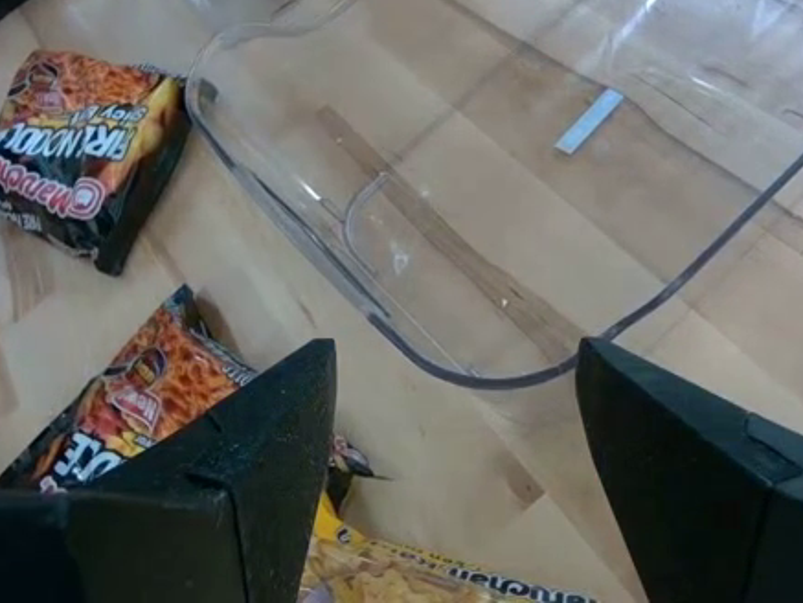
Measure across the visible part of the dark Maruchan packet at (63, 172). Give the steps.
Actual span ≈ 10.5 cm
Endpoints: (38, 235), (108, 63)
Apparent span = sqrt((108 - 38)^2 + (235 - 63)^2) = 186 px
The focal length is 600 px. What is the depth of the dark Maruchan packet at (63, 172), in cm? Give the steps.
Distance from the camera = focal length * actual span / apparent span = 600 * 10.5 / 186 = 33.9 cm
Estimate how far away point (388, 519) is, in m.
0.226
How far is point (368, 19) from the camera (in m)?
0.354
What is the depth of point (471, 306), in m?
0.255
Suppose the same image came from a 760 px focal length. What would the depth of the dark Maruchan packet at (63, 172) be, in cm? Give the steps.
Distance from the camera = focal length * actual span / apparent span = 760 * 10.5 / 186 = 42.9 cm
